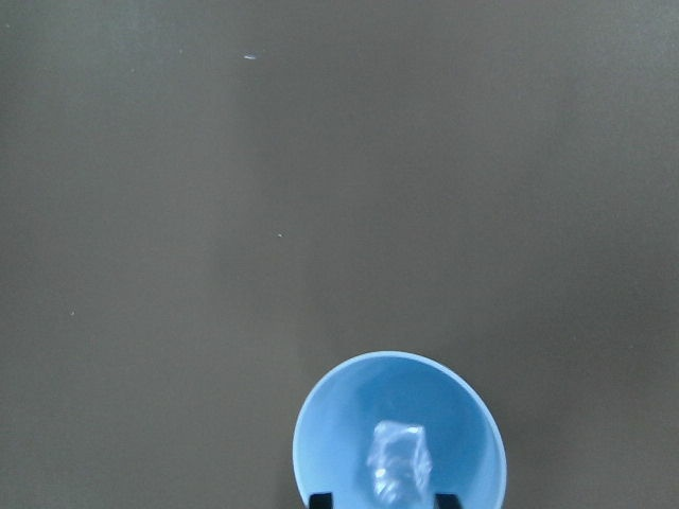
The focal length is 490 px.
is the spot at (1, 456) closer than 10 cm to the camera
no
